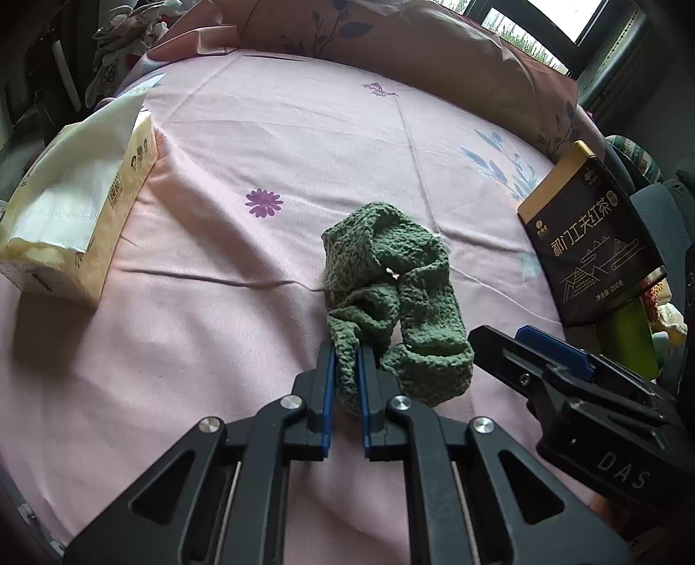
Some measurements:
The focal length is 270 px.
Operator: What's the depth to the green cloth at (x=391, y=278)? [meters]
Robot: About 0.120 meters.
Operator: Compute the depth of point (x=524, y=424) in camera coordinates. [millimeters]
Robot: Around 134 millimeters.
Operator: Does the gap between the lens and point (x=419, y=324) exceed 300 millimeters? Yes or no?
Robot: No.
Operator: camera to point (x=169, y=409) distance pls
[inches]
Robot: Around 3.6 inches.
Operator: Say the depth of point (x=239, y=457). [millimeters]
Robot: Point (x=239, y=457) sits about 62 millimeters away.
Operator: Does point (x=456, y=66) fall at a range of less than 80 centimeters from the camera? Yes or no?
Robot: Yes.
